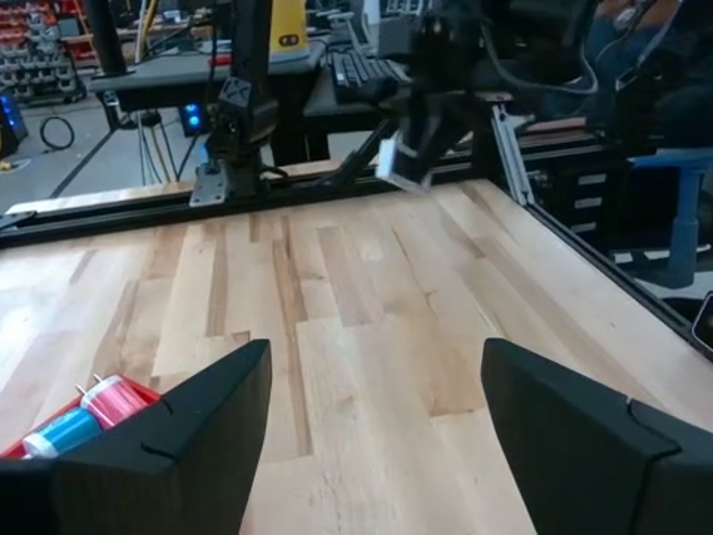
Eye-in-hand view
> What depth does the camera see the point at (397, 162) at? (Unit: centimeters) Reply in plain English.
Looks like 46.5 cm.
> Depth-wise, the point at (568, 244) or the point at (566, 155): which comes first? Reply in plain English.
The nearer one is the point at (568, 244).
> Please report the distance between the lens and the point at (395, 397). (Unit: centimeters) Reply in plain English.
Looks like 37.2 cm.
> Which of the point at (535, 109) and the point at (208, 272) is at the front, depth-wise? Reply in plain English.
Pretty sure it's the point at (535, 109).
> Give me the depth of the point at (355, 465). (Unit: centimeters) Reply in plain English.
It's 32.1 cm away.
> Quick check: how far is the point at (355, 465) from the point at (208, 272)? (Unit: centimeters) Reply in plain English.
Looks like 31.7 cm.
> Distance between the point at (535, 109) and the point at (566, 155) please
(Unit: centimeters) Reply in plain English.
That's roughly 34.4 cm.
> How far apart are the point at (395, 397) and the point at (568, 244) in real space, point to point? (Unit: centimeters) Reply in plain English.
Approximately 30.6 cm.
